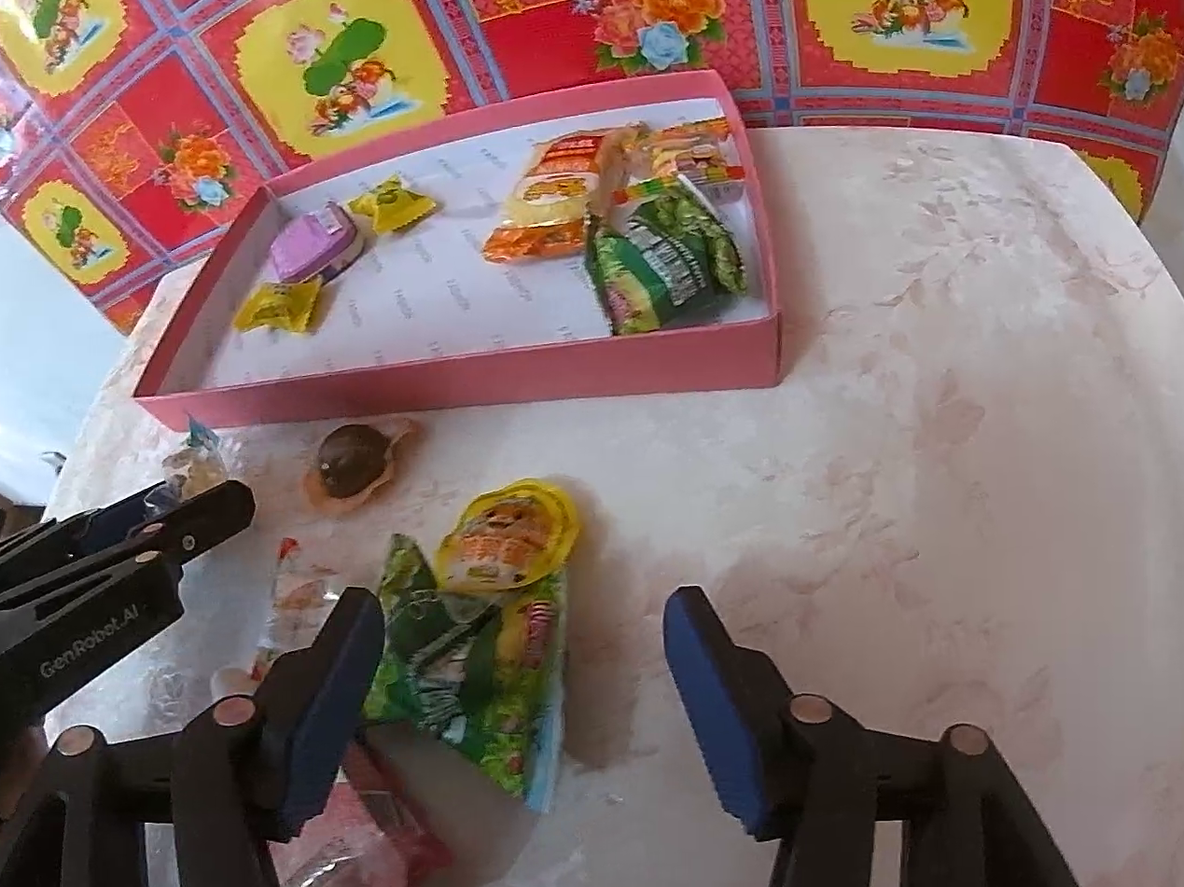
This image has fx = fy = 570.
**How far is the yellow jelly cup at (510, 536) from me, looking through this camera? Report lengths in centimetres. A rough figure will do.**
15

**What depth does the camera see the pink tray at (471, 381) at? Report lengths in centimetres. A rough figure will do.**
18

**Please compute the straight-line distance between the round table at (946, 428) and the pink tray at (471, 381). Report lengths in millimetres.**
151

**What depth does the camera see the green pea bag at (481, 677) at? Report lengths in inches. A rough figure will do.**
5

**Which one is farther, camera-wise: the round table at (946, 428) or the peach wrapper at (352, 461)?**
peach wrapper

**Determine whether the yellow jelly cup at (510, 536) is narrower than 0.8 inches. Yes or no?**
no

